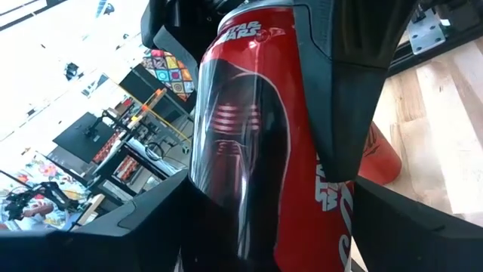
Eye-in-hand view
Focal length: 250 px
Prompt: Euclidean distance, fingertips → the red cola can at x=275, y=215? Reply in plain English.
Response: My estimate: 1.4 in.

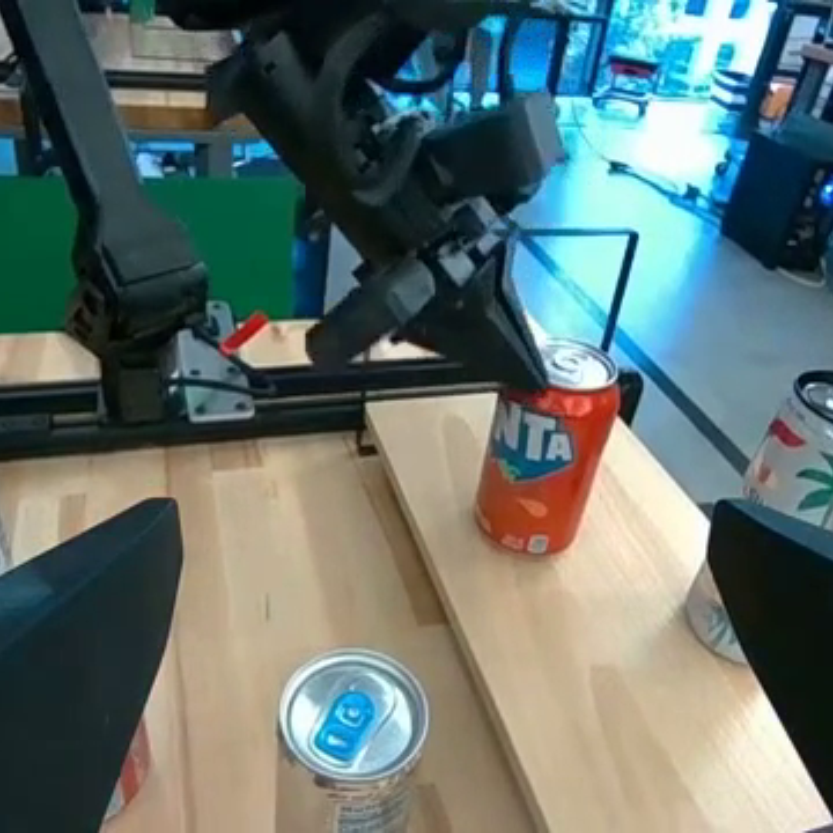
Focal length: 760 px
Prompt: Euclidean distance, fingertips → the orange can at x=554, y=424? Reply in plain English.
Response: My estimate: 11.9 in.

